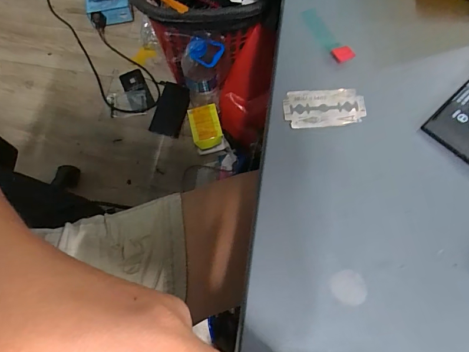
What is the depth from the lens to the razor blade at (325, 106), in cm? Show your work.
Opposite edges: (283, 110), (365, 105)
True span across the view ≈ 4.4 cm
Span in the image = √((365 − 283)² + (110 − 105)²) = 82 px
Focal length ≈ 350 px
Distance = focal length × true span / span in the image = 350 × 4.4 / 82 = 18.8 cm
